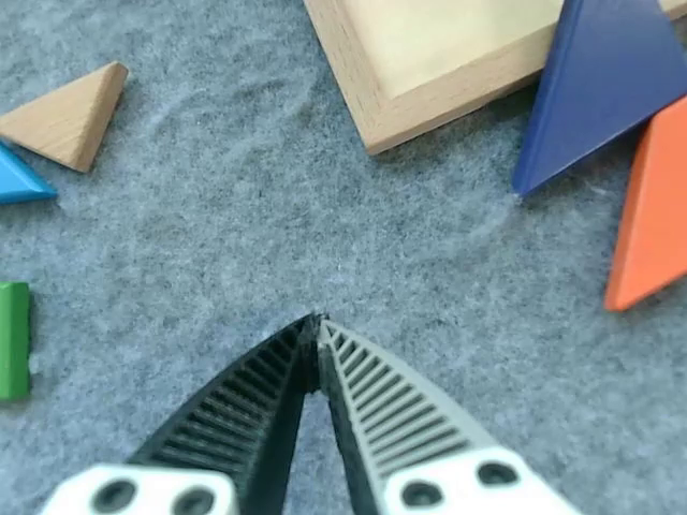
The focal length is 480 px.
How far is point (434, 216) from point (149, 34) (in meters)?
0.103

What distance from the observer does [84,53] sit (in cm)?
15.2

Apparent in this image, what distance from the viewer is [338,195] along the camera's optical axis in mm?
135

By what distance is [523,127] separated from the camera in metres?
0.127

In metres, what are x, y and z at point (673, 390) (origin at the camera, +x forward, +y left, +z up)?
(0.117, -0.080, -0.031)

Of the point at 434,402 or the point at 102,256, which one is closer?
the point at 434,402

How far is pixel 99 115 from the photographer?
0.470 ft

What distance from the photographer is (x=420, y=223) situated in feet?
0.428

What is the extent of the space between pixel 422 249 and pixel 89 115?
0.339 feet

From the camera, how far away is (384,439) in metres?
0.083

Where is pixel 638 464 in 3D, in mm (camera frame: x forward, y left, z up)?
(117, -71, -49)

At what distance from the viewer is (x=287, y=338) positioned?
118 mm

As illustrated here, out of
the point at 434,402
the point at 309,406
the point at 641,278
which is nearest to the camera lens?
the point at 434,402

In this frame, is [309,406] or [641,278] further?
[309,406]

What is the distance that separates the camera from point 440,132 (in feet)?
0.430

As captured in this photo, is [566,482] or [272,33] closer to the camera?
[566,482]

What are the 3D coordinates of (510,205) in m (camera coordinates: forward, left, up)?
(0.127, -0.043, 0.014)

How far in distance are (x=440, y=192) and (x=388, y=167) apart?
1.6cm

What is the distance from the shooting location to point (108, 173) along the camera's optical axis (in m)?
0.148

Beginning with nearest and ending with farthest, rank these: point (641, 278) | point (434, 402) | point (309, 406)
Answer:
point (434, 402) < point (641, 278) < point (309, 406)

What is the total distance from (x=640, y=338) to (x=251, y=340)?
10.0 cm

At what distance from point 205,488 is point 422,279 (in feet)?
0.251

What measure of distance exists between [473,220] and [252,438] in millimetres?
78
